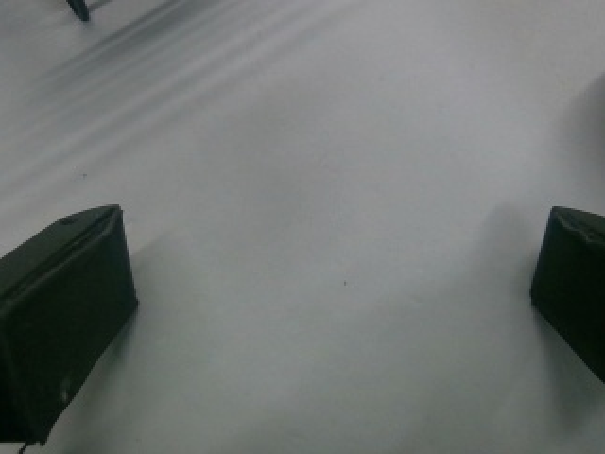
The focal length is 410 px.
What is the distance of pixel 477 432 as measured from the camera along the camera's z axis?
87 mm

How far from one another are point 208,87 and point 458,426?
10.9 centimetres

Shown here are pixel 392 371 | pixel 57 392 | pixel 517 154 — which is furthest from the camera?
pixel 517 154

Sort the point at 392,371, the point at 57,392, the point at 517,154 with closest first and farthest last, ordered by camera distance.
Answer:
the point at 57,392, the point at 392,371, the point at 517,154

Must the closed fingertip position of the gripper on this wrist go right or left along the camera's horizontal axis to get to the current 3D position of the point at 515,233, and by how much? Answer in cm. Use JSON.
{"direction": "right", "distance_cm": 4.4}

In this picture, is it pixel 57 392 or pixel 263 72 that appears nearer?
pixel 57 392

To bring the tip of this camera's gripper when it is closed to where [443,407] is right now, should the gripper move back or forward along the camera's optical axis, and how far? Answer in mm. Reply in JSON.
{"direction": "back", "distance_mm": 22}

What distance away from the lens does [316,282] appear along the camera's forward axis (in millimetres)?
99

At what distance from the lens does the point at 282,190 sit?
0.108m

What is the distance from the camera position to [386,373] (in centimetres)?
9.2

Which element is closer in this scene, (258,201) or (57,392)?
(57,392)

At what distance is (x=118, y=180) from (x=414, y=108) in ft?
0.279

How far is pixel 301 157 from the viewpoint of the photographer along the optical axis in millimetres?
112

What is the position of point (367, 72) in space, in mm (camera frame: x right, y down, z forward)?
(20, -46, 123)

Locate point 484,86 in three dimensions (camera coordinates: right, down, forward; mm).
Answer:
(54, -42, 121)

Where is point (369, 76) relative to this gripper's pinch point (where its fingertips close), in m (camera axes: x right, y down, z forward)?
(0.009, -0.047, 0.011)

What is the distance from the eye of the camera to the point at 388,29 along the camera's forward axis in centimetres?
12.9

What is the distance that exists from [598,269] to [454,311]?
0.110 ft

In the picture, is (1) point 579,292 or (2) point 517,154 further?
(2) point 517,154

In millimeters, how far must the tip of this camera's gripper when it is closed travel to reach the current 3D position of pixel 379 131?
31

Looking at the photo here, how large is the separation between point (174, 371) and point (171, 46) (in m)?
0.095

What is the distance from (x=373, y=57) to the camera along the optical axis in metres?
0.125

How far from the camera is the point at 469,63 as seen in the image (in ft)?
0.408

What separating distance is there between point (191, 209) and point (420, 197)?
0.060 m

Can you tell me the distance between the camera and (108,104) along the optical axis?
118 mm

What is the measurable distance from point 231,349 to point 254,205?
3.6cm

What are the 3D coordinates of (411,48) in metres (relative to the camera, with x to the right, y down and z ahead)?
(0.034, -0.055, 0.126)
